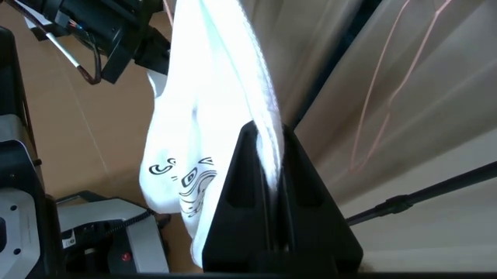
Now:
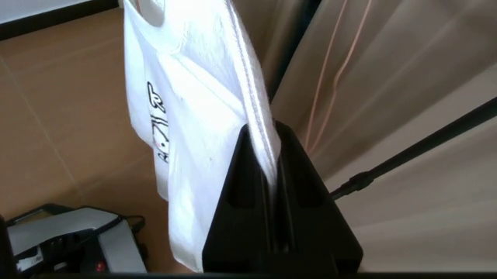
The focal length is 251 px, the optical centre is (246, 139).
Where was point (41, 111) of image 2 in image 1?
[85, 104]
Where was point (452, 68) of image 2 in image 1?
out of view
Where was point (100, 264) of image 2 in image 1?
[126, 255]
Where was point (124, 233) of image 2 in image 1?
[150, 228]
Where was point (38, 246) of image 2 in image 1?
[72, 230]
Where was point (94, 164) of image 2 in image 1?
[128, 158]
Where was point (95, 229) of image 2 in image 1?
[124, 220]
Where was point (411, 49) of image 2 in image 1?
[465, 73]
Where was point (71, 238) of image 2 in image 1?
[102, 226]
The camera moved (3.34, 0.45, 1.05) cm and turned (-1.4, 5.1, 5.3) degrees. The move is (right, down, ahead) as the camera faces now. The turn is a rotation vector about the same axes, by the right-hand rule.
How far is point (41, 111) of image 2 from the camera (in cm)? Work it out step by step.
Same point in image 1: (85, 104)
Lens distortion: small
With the camera's turn undone = (85, 104) rotated by (1.4, -5.1, -5.3) degrees = (48, 112)
Parallax in x = 48 - 41 = 7 px, too small to triangulate
Depth ≈ 124.7 cm
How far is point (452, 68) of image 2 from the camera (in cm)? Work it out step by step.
Same point in image 1: out of view, so can't triangulate
Depth ≈ 46.3 cm
